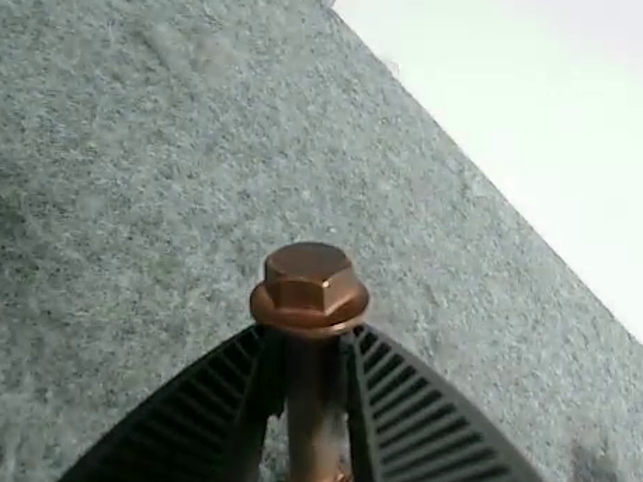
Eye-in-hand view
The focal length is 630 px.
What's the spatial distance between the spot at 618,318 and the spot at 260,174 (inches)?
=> roughly 14.5 in
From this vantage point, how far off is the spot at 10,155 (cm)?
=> roughly 20.6 cm
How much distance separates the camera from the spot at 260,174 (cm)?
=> roughly 29.0 cm
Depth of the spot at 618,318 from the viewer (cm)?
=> roughly 52.2 cm
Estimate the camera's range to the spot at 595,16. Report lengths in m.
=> roughly 0.387 m
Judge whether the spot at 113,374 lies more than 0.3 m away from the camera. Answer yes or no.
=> no
